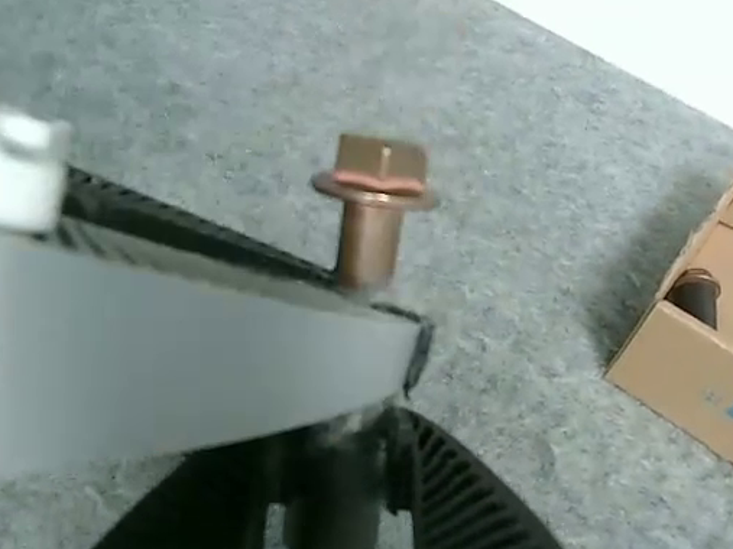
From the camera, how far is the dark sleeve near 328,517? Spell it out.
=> Four inches
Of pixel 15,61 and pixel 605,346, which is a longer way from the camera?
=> Pixel 15,61
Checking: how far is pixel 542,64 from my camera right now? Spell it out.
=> Eighteen inches
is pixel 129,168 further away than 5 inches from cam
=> Yep
